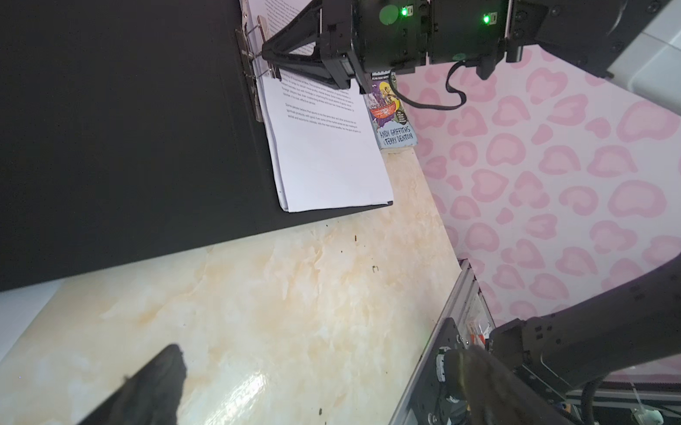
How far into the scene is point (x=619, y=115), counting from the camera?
54.4cm, roughly.
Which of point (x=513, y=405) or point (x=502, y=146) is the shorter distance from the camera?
Point (x=513, y=405) is the nearer one.
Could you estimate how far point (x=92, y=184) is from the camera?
Around 18.5cm.
